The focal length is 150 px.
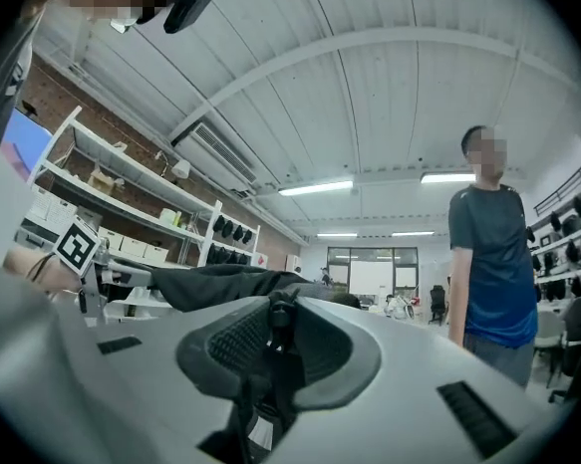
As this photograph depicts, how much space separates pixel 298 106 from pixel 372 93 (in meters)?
0.819

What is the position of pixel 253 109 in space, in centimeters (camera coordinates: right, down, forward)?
(-43.7, -148.5, 147.0)

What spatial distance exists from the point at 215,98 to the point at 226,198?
2.031 m

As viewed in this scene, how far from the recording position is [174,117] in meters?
1.504

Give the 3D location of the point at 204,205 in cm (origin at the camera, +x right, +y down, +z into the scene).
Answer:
(-112.2, -33.9, 179.2)

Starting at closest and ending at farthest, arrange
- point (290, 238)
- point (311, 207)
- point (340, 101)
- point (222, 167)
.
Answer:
point (340, 101)
point (222, 167)
point (311, 207)
point (290, 238)

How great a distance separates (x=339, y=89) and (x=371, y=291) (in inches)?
232.19

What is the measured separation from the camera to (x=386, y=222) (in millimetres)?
3782

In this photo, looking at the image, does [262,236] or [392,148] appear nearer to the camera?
[392,148]

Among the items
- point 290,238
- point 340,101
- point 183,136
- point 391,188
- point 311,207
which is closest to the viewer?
point 340,101

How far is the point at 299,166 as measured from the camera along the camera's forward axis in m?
2.437

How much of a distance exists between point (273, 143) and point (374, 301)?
582.5 cm

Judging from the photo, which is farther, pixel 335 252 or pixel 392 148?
pixel 335 252

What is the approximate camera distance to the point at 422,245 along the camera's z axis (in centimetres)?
427.0

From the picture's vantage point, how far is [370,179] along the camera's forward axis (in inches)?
87.46

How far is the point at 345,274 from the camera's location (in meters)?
5.532

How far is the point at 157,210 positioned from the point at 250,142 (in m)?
1.698

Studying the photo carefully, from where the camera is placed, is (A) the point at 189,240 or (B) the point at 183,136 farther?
(A) the point at 189,240

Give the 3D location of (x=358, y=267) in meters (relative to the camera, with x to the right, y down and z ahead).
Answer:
(2.603, 1.375, 5.518)

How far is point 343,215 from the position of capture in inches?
161.11

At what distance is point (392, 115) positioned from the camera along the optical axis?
1.270m

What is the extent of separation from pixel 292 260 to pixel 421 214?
415.3cm

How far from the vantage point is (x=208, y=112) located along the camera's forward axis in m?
1.487
